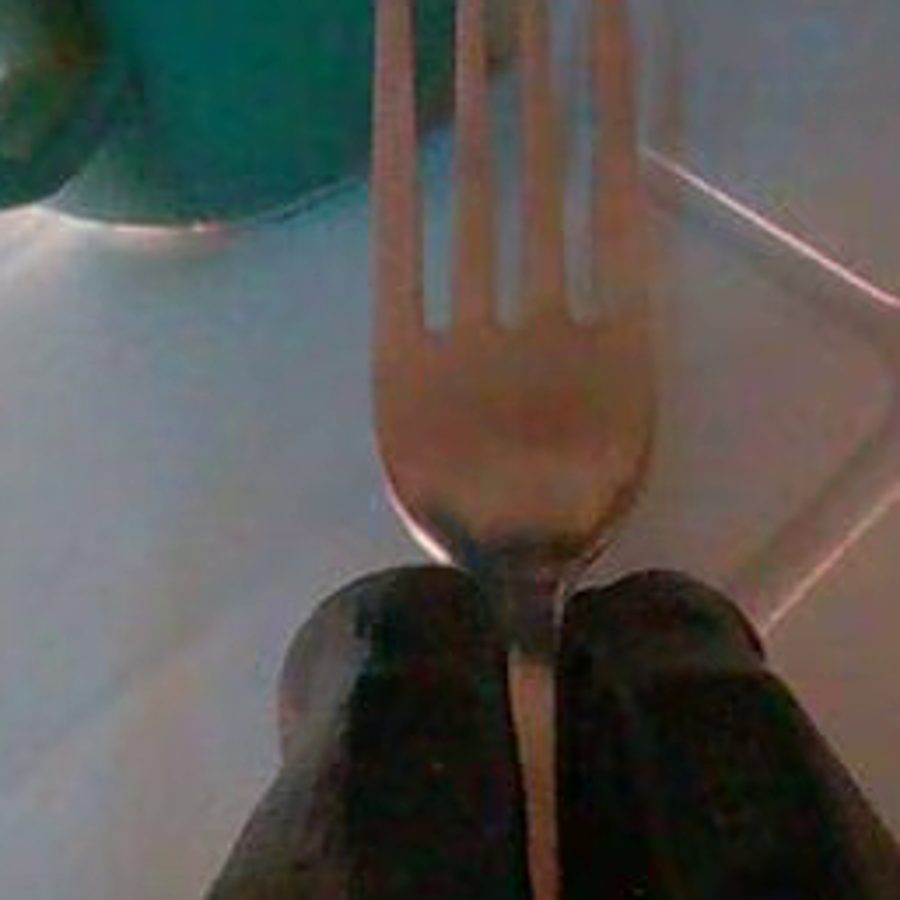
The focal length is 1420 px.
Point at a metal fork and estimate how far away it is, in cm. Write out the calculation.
Location: (513, 425)
Opposite edges: (398, 506), (629, 503)
Span in pixels = sqrt((629 - 398)**2 + (506 - 503)**2) = 231 px
Physical span ~ 1.9 cm
Depth = focal length * physical span / span in pixels = 1420 * 1.9 / 231 = 11.7 cm
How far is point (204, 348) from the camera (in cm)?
14.6
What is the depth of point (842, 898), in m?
0.066
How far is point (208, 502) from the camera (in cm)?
13.2
